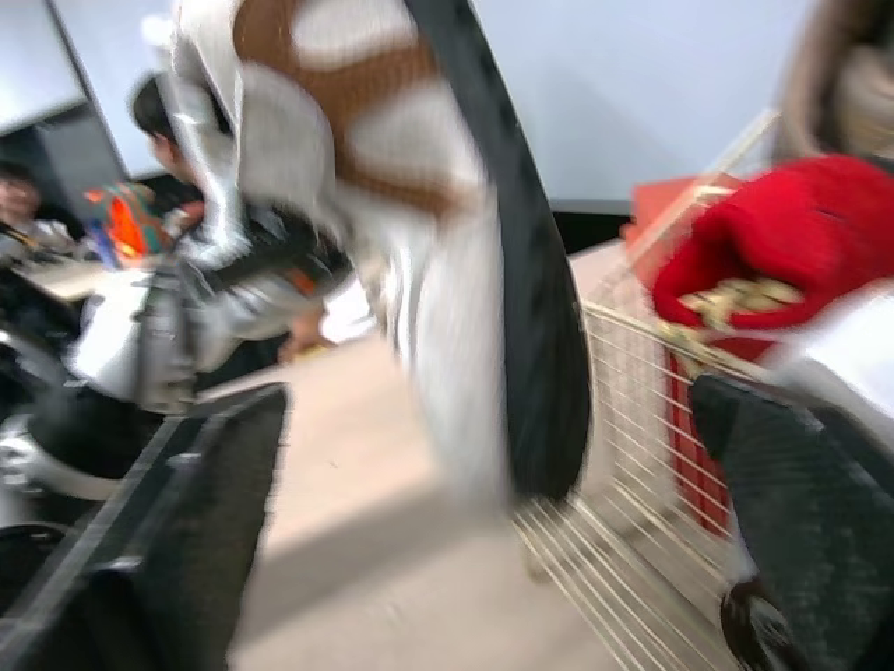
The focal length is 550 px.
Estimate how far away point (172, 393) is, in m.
0.280
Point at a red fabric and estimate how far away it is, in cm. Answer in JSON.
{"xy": [808, 227], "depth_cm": 15.7}
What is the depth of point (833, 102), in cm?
19.7
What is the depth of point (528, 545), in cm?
31.3
